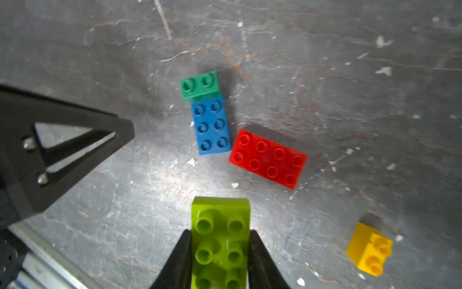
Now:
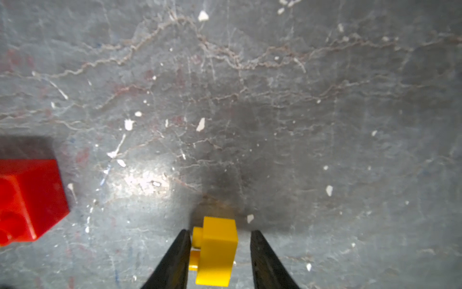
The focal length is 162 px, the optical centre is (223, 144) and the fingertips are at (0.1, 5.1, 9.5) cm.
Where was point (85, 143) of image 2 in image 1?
[320, 151]
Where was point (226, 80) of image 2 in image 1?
[417, 149]
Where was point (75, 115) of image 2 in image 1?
[324, 136]
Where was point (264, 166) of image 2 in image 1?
[422, 206]
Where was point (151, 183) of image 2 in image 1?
[344, 187]
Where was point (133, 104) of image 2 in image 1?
[358, 142]
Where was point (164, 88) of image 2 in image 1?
[379, 141]
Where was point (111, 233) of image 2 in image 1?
[303, 206]
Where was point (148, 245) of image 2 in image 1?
[320, 225]
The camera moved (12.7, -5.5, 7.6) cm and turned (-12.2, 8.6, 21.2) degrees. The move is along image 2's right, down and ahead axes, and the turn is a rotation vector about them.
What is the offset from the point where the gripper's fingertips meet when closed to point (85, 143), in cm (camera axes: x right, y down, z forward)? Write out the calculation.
Match in image 1: (320, 151)
Lens distortion: small
Without the rotation = (320, 151) rotated by (12.2, -8.6, -21.2) degrees = (283, 88)
Shift in x = 283 - 85 = 198 px
Pixels from centre = 283 - 223 = 60 px
Depth = (focal length * move right - pixels from centre * move ahead) / shift = (162 * 12.7 - 60 * 7.6) / 198 = (2057.4 - 456) / 198 = 1601.4 / 198 = 8.1 cm
Right of the camera = (x - centre x) * depth / focal length = (85 - 223) * 8.1 / 162 = -6.9 cm
Down from the camera = (y - centre y) * depth / focal length = (143 - 144) * 8.1 / 162 = 0.0 cm
Offset = (right, down, depth) - fingertips = (-6.9, 0.0, 8.1) - (0.1, 5.1, 9.5) = (-7.0, -5.1, -1.4) cm
If I closed now, would that point be between the fingertips? no
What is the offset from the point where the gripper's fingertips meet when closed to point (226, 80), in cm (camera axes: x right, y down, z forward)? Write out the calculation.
Match in image 1: (417, 149)
Lens distortion: small
Without the rotation = (417, 149) rotated by (12.2, -8.6, -21.2) degrees = (360, 56)
Shift in x = 360 - 226 = 134 px
Pixels from centre = 360 - 223 = 137 px
Depth = (focal length * move right - pixels from centre * move ahead) / shift = (162 * 12.7 - 137 * 7.6) / 134 = (2057.4 - 1041.2) / 134 = 1016.2 / 134 = 7.6 cm
Right of the camera ≈ 0.1 cm
Down from the camera ≈ -2.8 cm
Offset = (right, down, depth) - fingertips = (0.1, -2.8, 7.6) - (0.1, 5.1, 9.5) = (0.0, -7.9, -1.9) cm
If I closed now, would that point be between the fingertips? no
